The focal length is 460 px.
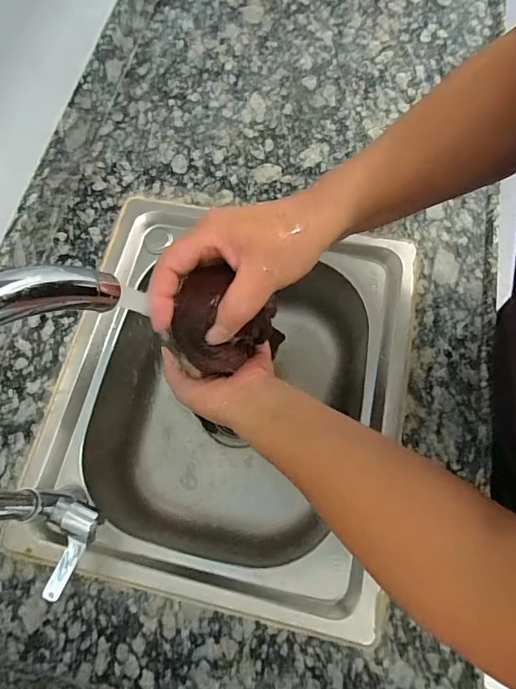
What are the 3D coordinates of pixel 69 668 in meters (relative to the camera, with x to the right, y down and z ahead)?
(-0.167, 0.285, 0.425)

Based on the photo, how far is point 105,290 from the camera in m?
0.254

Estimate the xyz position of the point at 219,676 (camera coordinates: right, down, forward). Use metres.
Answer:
(-0.033, 0.288, 0.421)

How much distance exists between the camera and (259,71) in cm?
64.7

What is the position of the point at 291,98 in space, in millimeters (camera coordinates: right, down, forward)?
(47, -345, 626)

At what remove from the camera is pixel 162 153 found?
1.986 feet

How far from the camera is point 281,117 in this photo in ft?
2.019

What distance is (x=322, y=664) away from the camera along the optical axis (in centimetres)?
42.0

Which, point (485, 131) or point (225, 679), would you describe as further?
point (225, 679)

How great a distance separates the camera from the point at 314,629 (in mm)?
429

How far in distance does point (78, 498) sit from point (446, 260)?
0.483 metres

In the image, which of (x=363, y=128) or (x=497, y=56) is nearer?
(x=497, y=56)

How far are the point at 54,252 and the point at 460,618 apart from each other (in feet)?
1.798

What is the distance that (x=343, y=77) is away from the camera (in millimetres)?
632

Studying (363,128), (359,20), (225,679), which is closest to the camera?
(225,679)

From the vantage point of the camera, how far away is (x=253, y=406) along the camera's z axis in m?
0.378

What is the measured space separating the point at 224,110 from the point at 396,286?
1.137 ft

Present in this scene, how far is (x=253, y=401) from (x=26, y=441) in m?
0.270

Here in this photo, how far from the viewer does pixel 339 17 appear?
66.8 centimetres

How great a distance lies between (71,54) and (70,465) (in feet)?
4.838

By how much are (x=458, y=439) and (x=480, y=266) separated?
0.661 feet

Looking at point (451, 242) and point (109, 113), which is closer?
point (451, 242)

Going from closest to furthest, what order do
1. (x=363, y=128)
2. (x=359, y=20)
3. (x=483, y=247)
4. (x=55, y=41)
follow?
(x=483, y=247) < (x=363, y=128) < (x=359, y=20) < (x=55, y=41)
